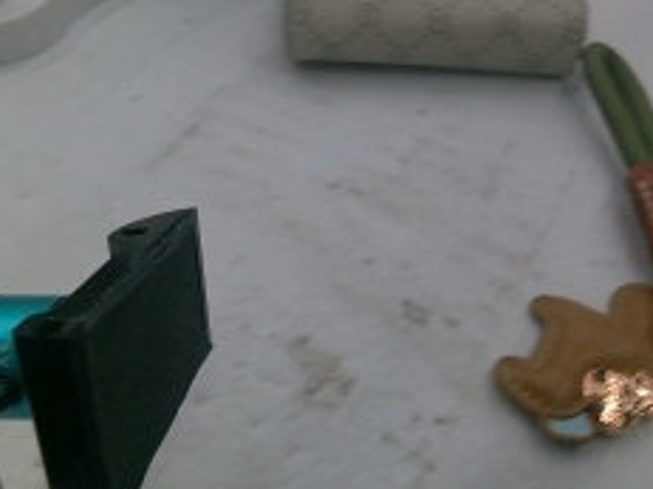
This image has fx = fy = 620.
[request] What distance is there between the spot at pixel 233,173 and the spot at pixel 40,470 in m?
[reply] 0.099 meters.
[request] The spot at pixel 40,470 — depth in m?
[reply] 0.139 meters.
[request] From where the camera is, is the spot at pixel 295,326 the more distant one compared to the spot at pixel 320,7? Return a boolean.
[reply] False
[request] In this picture, how far from the camera is the spot at pixel 128,26 in m?
[reply] 0.252 meters.
[request] What's the depth of the spot at pixel 233,173 in this frame in m?
[reply] 0.199 meters.
[request] i need the depth for the spot at pixel 176,187
(in m)
[reply] 0.197 meters.
[request] From this vantage point, how far off is the spot at pixel 43,185 in m?
[reply] 0.198 meters.
